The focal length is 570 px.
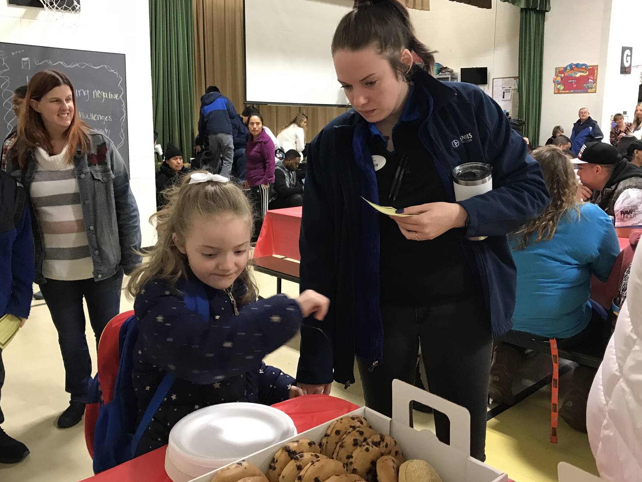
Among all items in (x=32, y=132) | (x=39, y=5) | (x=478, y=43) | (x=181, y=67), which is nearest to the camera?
(x=32, y=132)

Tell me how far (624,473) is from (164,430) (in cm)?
86

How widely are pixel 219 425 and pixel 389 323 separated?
52 centimetres

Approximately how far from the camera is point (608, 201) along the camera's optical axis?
11.3 feet

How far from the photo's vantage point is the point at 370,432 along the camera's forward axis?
0.91 metres

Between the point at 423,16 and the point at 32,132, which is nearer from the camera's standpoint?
the point at 32,132

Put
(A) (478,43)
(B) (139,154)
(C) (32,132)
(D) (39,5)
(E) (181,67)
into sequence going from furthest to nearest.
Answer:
(A) (478,43) > (E) (181,67) > (B) (139,154) > (D) (39,5) > (C) (32,132)

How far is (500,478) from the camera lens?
2.52 feet

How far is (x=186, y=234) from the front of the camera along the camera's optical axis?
125 cm

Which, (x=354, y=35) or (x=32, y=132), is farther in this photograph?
(x=32, y=132)

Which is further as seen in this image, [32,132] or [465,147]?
[32,132]

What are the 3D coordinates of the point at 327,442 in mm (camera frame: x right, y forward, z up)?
(11, 908, -320)

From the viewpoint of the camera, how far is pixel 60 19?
4.52 m

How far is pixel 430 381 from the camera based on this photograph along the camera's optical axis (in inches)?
57.0

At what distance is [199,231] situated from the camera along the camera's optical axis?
1229 millimetres

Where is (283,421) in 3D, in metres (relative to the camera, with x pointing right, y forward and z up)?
(-0.07, 1.04, -0.33)

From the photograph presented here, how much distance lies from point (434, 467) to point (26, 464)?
6.74ft

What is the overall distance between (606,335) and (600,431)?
1.99m

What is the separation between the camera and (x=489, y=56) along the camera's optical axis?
34.1ft

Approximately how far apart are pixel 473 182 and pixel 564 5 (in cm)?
964

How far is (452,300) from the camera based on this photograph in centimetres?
135

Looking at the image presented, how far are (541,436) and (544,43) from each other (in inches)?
347

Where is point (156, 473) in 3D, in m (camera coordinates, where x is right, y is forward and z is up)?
(-0.28, 0.98, -0.40)
